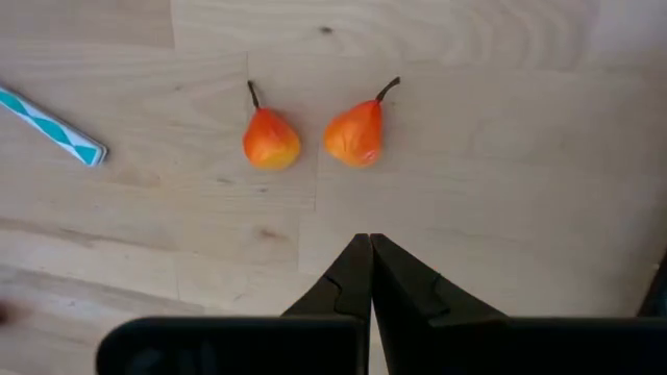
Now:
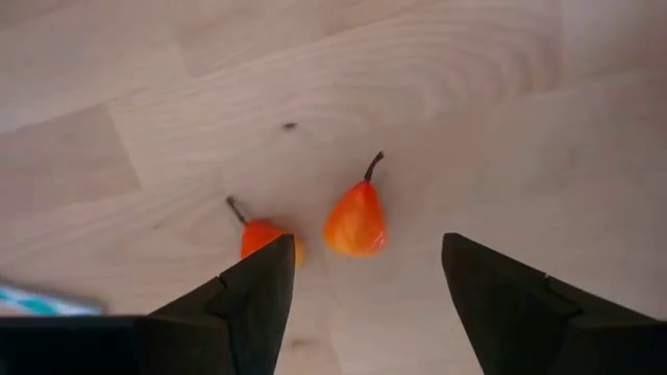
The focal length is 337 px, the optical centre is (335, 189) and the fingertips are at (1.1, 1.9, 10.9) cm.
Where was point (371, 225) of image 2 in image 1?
[369, 137]
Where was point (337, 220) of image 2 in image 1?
[340, 125]
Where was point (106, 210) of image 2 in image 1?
[136, 59]
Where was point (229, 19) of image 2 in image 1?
out of view
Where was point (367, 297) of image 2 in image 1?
[342, 210]
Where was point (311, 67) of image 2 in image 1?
out of view
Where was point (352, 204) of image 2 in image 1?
[358, 116]
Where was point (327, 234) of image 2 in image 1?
[327, 136]
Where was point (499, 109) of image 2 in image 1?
[516, 75]
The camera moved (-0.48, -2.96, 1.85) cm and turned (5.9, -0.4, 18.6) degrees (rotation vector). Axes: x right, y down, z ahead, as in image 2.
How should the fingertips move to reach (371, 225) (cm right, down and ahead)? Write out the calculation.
Same point in image 1: (369, 137)
Lens distortion: small
Corrected for the turn = (369, 137) rotated by (-5.9, 0.4, -18.6) degrees = (358, 163)
Parallax in y = 163 - 225 = -62 px
Pixels from centre = 163 - 189 = -26 px
Depth = (focal length × move down - pixels from centre × move ahead) / parallax = (337 × (-2.96) - (-26) × 1.85) / (-62) = (-997.52 - (-48.1)) / (-62) = -949.42 / (-62) = 15.3 cm
Right of the camera = (x - centre x) × depth / focal length = (371 - 335) × 15.3 / 337 = 1.6 cm
Down from the camera = (y - centre y) × depth / focal length = (225 - 189) × 15.3 / 337 = 1.6 cm
Offset = (right, down, depth) - fingertips = (1.6, 1.6, 15.3) - (1.1, 1.9, 10.9) = (0.5, -0.3, 4.4) cm
Between the fingers? no
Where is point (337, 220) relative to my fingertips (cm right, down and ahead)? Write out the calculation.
Same point in image 1: (340, 125)
Lens distortion: small
Corrected for the turn = (340, 125) rotated by (-5.9, 0.4, -18.6) degrees = (327, 161)
Parallax in y = 161 - 220 = -59 px
Pixels from centre = 161 - 189 = -28 px
Depth = (focal length × move down - pixels from centre × move ahead) / parallax = (337 × (-2.96) - (-28) × 1.85) / (-59) = (-997.52 - (-51.8)) / (-59) = -945.72 / (-59) = 16.0 cm
Right of the camera = (x - centre x) × depth / focal length = (337 - 335) × 16.0 / 337 = 0.1 cm
Down from the camera = (y - centre y) × depth / focal length = (220 - 189) × 16.0 / 337 = 1.5 cm
Offset = (right, down, depth) - fingertips = (0.1, 1.5, 16.0) - (1.1, 1.9, 10.9) = (-1.0, -0.4, 5.1) cm
Between the fingers? no
